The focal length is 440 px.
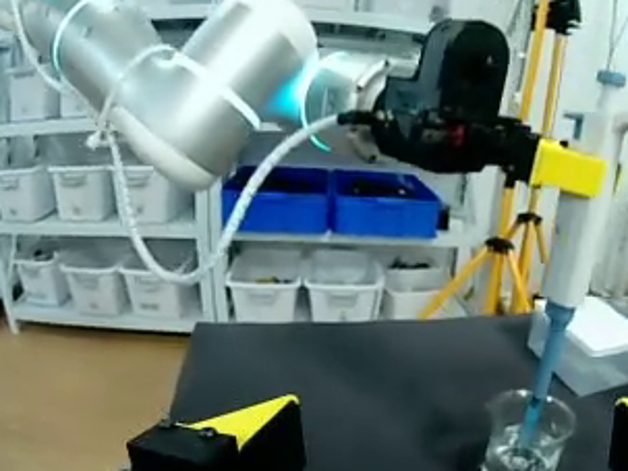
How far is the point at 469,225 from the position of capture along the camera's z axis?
1823 millimetres

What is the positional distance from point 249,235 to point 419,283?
32.55 inches

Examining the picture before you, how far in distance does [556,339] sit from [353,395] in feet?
0.804

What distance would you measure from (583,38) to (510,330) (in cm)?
223.8

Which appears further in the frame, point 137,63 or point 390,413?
point 390,413

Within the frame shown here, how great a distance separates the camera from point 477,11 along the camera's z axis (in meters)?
1.471

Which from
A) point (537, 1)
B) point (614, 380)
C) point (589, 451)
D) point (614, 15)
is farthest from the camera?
point (614, 15)

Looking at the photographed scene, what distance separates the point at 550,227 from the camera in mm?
2260

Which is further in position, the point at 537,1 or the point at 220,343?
the point at 537,1

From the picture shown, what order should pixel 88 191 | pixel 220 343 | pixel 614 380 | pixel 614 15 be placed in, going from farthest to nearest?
pixel 614 15 > pixel 88 191 > pixel 220 343 > pixel 614 380

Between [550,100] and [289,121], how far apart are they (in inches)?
66.67

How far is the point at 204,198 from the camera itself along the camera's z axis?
1680 mm

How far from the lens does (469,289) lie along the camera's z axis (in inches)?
80.87

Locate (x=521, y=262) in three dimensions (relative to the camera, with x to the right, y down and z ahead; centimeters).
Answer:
(93.7, 12.2, 183.1)

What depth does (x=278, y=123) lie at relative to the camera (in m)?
0.426

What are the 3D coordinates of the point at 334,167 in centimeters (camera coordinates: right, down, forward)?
(9.8, -34.2, 220.1)

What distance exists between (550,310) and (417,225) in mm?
1430

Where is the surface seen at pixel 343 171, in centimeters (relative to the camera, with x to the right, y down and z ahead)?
(13.9, -31.9, 217.9)

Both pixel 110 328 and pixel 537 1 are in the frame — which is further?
pixel 110 328

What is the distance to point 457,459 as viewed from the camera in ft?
1.100

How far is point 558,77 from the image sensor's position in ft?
5.349

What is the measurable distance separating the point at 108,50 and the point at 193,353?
1.120ft

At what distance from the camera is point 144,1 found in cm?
147.2
